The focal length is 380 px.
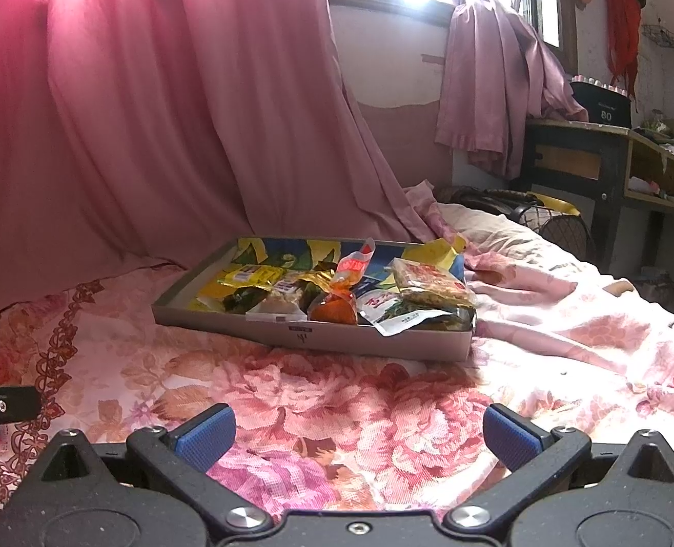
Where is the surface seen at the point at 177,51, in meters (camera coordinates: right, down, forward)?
(-0.312, -0.436, 0.606)

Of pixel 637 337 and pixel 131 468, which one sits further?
pixel 637 337

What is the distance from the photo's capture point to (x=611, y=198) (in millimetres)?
705

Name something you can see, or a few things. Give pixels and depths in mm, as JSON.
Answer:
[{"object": "shallow grey tray", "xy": [355, 339], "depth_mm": 373}, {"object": "flowered bedspread", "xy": [406, 402], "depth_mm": 323}, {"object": "purple cloth", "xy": [498, 75], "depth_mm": 816}, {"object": "puffed-rice packet", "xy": [429, 277], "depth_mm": 415}, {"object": "orange packet", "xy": [334, 310], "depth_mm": 371}, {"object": "dark wooden desk", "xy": [627, 167], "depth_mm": 678}]

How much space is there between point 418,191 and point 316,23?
0.394m

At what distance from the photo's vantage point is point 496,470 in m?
0.235

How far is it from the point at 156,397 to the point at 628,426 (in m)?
0.445

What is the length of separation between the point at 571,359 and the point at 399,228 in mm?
429

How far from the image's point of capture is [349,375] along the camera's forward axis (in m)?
0.360

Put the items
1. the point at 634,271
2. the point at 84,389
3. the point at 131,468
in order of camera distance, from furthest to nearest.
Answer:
the point at 634,271, the point at 84,389, the point at 131,468

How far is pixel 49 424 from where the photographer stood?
0.259m

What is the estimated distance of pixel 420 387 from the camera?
1.113 ft

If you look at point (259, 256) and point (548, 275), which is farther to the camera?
point (259, 256)

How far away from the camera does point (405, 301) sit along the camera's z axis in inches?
15.19

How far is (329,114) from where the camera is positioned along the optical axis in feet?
2.285

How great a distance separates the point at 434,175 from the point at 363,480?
2.788ft

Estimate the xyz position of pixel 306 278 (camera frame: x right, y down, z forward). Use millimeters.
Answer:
(-35, 5, 434)

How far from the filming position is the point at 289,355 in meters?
0.383
